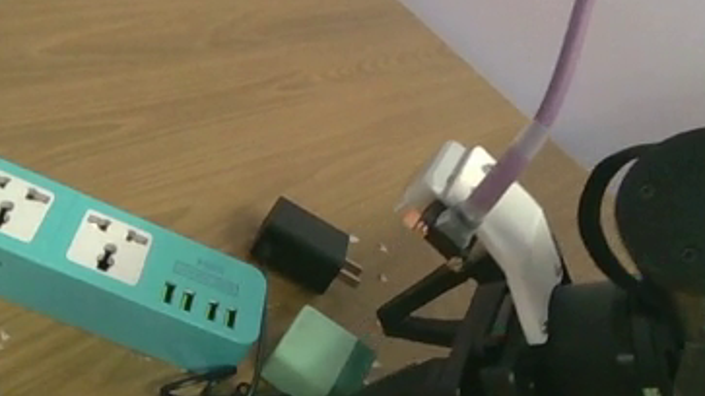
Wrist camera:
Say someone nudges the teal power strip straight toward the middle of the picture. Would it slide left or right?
Right
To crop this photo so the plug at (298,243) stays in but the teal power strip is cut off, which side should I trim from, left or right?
Left
